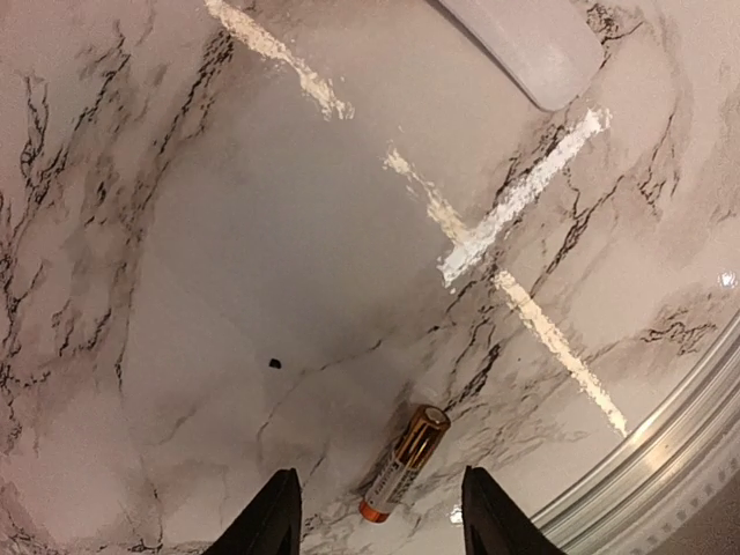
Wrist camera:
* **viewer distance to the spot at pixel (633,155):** 3.4 inches
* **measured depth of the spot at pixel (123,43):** 2.6 inches
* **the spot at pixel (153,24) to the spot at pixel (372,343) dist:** 3.8 inches
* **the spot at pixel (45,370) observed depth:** 3.6 inches
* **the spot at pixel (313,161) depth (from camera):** 3.2 inches
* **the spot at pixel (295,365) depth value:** 3.8 inches
